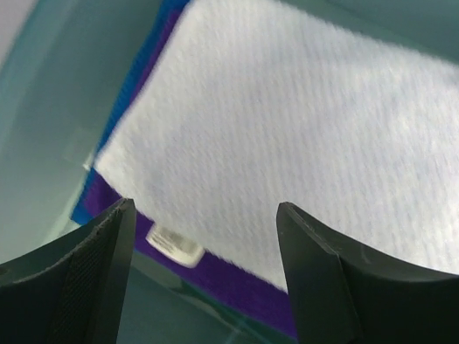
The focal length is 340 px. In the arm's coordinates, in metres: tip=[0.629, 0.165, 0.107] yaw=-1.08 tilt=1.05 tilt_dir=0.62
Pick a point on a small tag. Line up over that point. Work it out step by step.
Small tag: pixel (173, 245)
Where the gripper would land: (222, 214)
Gap right in the picture ≈ -0.029 m
Gap up in the picture ≈ -0.018 m
Picture right, in the arm's axes = (cos(yaw), sin(yaw)) = (cos(-1.08), sin(-1.08)) = (0.471, -0.882)
Picture up, in the arm's axes = (-sin(yaw), cos(yaw)) = (0.882, 0.471)
Move = gap right × picture right + gap up × picture up = -0.029 × (0.471, -0.882) + (-0.018) × (0.882, 0.471) = (-0.030, 0.017) m
Goal = tip + move = (0.629, 0.165) + (-0.030, 0.017) = (0.599, 0.182) m
Length of the move = √((-0.030)² + 0.017²) = 0.034 m
Lined up before moving (within 0.02 m)? 0.034 ≥ 0.02, so no
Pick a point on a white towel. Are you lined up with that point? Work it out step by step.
White towel: pixel (268, 106)
Where the gripper would land: (222, 214)
Gap right in the picture ≈ 0.026 m
Gap up in the picture ≈ 0.061 m
Picture right, in the arm's axes = (cos(yaw), sin(yaw)) = (cos(-1.08), sin(-1.08)) = (0.471, -0.882)
Picture up, in the arm's axes = (-sin(yaw), cos(yaw)) = (0.882, 0.471)
Move = gap right × picture right + gap up × picture up = 0.026 × (0.471, -0.882) + 0.061 × (0.882, 0.471) = (0.066, 0.006) m
Goal = tip + move = (0.629, 0.165) + (0.066, 0.006) = (0.695, 0.171) m
Length of the move = √(0.066² + 0.006²) = 0.066 m
Lined up (within 0.02 m)? 0.066 ≥ 0.02, so no
